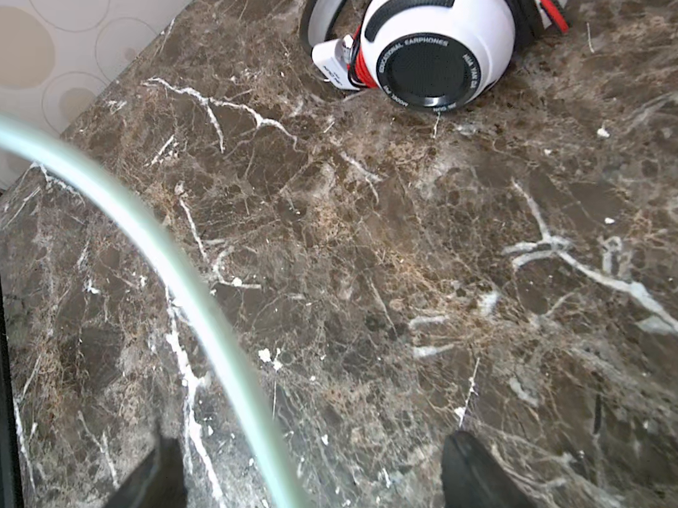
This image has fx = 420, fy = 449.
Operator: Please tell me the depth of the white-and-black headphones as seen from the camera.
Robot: Maybe 23.7 centimeters.
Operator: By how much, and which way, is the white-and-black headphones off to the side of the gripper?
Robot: Looks like 7.6 centimeters right.
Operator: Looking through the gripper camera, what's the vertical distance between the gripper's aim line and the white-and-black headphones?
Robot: Go 7.5 centimeters up.
